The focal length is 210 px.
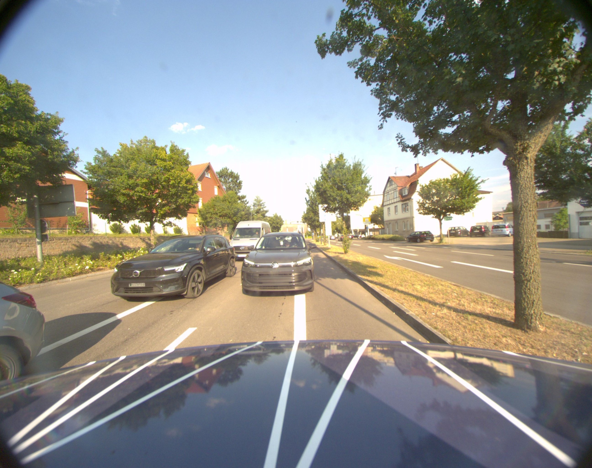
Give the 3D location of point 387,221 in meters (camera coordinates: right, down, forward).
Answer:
(18.29, -3.01, 42.24)

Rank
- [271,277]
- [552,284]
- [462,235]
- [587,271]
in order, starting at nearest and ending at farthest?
[271,277]
[552,284]
[587,271]
[462,235]

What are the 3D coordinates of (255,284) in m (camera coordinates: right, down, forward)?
(-0.93, 1.06, 4.61)

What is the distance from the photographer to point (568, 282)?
20.2ft

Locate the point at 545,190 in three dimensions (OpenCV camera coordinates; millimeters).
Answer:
(14927, -2725, 12491)

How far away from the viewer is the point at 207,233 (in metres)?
36.0

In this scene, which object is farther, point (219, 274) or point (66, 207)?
point (66, 207)

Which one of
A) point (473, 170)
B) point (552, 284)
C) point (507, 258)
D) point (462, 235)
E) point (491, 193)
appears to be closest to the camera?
point (552, 284)

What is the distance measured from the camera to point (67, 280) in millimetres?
8134

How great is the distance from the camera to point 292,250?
22.3 feet

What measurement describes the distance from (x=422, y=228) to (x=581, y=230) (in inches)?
579

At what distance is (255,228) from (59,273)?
8.82 meters

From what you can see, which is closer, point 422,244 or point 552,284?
point 552,284

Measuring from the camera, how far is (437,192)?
21.5 meters

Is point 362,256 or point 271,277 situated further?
point 362,256

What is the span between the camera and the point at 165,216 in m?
17.8

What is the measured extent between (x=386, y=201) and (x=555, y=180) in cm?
3066

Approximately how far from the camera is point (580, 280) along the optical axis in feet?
20.8

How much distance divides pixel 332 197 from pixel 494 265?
8013 millimetres

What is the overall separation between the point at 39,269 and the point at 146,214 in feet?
23.9

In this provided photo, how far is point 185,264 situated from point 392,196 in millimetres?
40831

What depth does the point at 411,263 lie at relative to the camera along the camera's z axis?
10.4 metres

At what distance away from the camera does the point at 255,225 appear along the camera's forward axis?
1376cm
